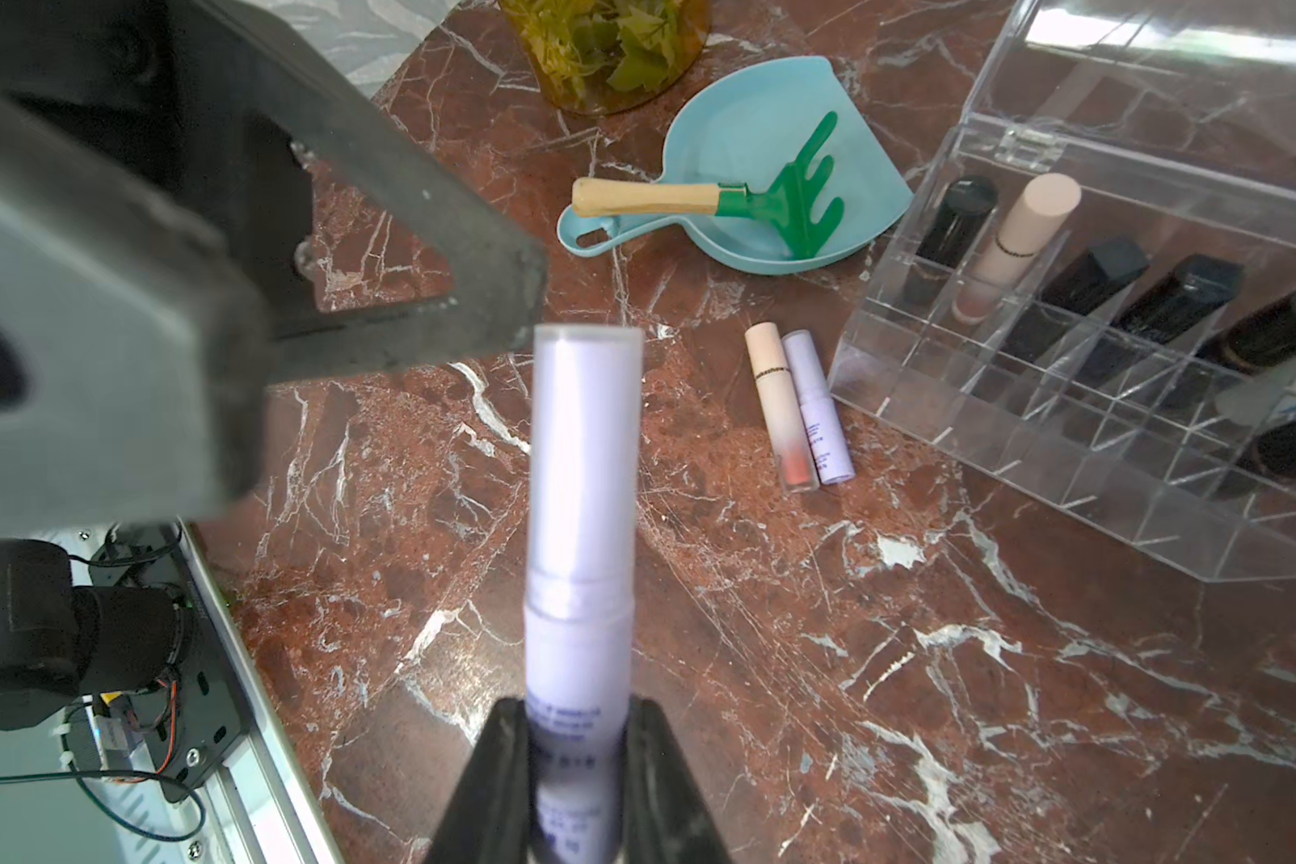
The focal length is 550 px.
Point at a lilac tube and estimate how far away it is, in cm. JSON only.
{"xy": [586, 390], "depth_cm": 7.9}
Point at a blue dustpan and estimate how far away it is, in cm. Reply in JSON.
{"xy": [743, 128], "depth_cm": 37.5}
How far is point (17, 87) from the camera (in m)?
0.079
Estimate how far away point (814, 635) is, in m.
0.279
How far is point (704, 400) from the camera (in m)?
0.331
